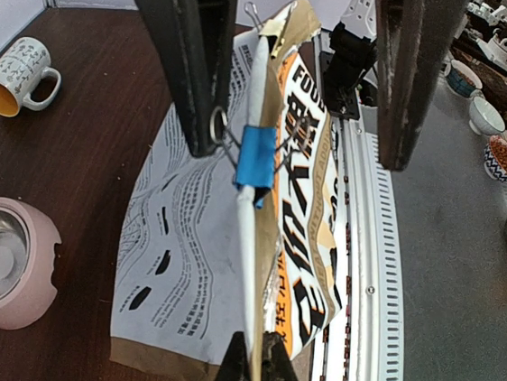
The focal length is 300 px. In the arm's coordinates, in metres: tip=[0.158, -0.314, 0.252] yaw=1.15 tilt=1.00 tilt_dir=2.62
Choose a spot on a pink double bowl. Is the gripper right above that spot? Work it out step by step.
Pink double bowl: at (7, 238)
Where the gripper would land: (219, 356)
Offset right in the image ~ -0.278 m
Offset up in the image ~ 0.095 m
Image right, in the arm's axes = (cos(yaw), sin(yaw)) = (cos(1.15), sin(1.15)) = (0.408, 0.913)
Image up, in the arm's axes = (-sin(yaw), cos(yaw)) = (-0.913, 0.408)
Move = offset right * image right + offset up * image up = -0.278 * (0.408, 0.913) + 0.095 * (-0.913, 0.408) = (-0.200, -0.215) m
Target = tip + move = (0.158, -0.314) + (-0.200, -0.215) = (-0.042, -0.529) m
Distance to move = sqrt((-0.200)**2 + (-0.215)**2) = 0.294 m
Lined up (within 0.02 m)? 0.294 >= 0.02, so no
